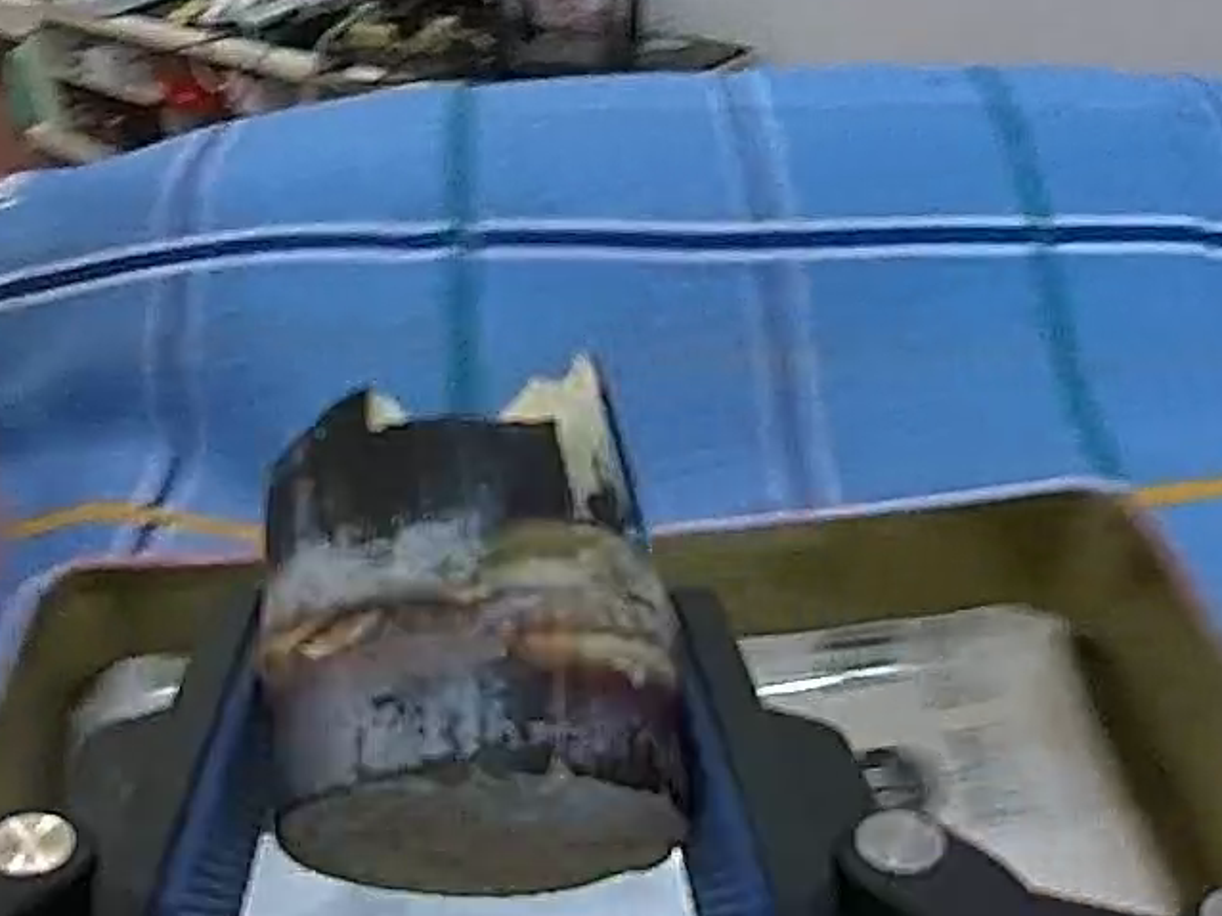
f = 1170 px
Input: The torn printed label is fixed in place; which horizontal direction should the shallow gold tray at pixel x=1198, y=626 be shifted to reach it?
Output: left
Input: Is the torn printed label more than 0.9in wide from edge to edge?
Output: yes
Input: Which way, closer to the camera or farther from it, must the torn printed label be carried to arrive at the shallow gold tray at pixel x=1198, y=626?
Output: farther
